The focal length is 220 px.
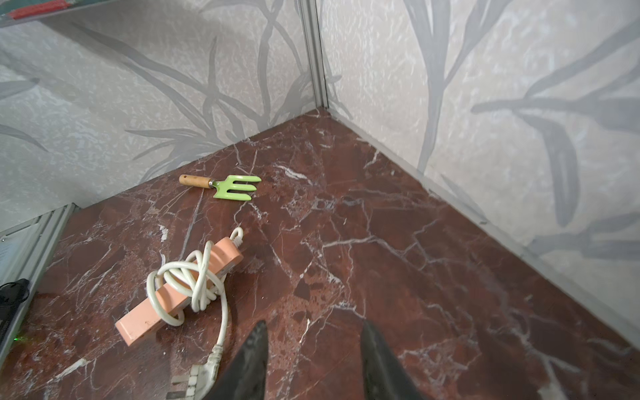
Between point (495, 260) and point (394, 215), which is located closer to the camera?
point (495, 260)

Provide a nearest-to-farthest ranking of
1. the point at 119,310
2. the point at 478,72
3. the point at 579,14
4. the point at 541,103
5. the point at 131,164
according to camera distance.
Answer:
the point at 579,14 → the point at 541,103 → the point at 478,72 → the point at 119,310 → the point at 131,164

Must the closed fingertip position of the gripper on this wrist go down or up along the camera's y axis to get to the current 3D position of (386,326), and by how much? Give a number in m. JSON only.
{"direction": "down", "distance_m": 0.090}

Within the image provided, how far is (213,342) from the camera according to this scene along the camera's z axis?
0.974 feet

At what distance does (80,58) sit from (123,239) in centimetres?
34.9

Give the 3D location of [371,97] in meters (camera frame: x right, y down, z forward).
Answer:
(0.131, -0.216, 0.500)

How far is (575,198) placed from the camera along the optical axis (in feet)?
0.821

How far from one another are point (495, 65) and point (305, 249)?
1.099ft

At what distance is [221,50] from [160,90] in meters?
0.169

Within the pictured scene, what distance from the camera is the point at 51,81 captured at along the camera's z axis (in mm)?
450

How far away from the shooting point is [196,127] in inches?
23.92

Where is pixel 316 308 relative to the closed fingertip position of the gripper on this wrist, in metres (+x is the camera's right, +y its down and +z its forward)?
(0.005, 0.082, 0.204)

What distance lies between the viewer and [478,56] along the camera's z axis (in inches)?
11.01

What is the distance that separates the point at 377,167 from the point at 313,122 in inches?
9.84

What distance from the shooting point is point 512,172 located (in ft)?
0.978

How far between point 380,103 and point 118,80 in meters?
0.573

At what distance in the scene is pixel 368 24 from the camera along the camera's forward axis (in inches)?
16.41

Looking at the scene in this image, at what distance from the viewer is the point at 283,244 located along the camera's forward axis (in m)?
0.376

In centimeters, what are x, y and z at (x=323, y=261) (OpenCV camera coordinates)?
(1.7, 8.5, 34.3)

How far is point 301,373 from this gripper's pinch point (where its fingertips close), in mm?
209

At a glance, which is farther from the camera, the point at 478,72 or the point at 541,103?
the point at 478,72

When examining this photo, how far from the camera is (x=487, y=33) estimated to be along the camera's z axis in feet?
0.861

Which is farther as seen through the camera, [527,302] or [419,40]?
[419,40]

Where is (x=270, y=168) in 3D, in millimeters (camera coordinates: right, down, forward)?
(-97, -70, 520)

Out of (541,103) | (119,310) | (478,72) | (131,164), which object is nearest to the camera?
(541,103)

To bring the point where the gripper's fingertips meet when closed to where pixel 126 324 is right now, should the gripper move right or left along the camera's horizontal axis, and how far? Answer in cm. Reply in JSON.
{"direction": "left", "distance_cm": 22.6}

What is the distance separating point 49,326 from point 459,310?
0.605 metres
